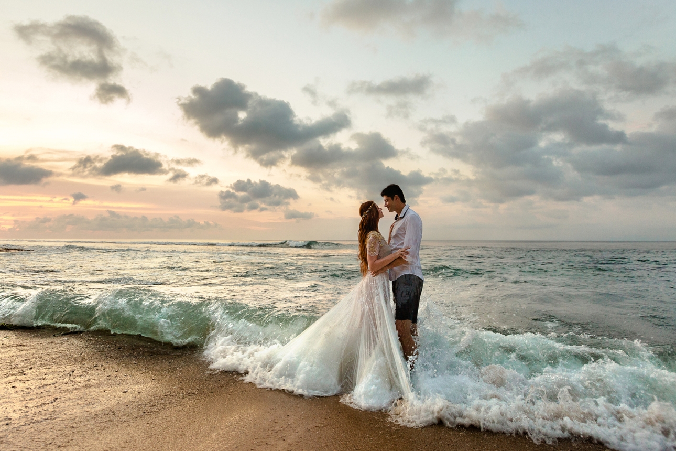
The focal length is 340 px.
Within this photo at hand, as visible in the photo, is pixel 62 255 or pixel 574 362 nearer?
pixel 574 362

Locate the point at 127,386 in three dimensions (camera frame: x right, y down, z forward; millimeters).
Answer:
(-2624, 2004, 4211)

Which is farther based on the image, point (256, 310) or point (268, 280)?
point (268, 280)

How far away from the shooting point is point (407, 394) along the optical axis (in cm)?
366

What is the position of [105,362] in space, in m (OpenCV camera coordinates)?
(-3.51, 2.06, 5.11)

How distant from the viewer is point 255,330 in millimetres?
6133

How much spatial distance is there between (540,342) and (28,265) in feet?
70.1

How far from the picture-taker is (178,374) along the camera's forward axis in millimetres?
4684

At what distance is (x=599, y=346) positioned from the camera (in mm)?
5699

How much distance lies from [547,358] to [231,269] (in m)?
14.0

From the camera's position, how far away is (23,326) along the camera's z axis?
6.96 metres

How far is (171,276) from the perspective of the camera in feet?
43.0

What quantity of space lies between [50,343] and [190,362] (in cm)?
291

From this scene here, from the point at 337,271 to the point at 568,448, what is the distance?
13002 millimetres

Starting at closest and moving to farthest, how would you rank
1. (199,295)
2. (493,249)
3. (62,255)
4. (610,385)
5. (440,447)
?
(440,447)
(610,385)
(199,295)
(62,255)
(493,249)

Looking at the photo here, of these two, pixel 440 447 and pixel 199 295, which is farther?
pixel 199 295

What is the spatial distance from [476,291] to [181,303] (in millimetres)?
8476

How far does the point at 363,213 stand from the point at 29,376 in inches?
191

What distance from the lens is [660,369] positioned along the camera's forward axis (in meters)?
4.30

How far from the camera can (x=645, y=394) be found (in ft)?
12.7

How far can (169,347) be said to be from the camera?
5910 mm

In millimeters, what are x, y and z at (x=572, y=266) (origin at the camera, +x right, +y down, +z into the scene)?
(12555, 2202, 18125)

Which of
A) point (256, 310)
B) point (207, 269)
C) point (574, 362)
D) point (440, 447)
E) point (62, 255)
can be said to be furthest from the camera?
point (62, 255)
